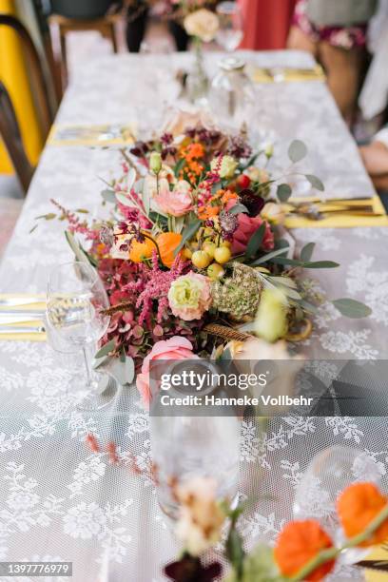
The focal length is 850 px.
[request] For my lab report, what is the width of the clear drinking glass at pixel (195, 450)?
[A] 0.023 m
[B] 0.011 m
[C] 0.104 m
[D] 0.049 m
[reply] C
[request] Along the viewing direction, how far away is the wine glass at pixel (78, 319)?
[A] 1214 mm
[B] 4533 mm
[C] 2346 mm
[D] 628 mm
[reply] A
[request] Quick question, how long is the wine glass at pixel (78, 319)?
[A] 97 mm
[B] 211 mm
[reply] B
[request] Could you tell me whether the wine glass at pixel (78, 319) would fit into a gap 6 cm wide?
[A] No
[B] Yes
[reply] A
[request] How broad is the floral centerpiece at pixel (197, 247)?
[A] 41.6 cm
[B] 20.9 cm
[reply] A
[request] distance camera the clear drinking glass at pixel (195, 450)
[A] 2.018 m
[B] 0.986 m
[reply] B
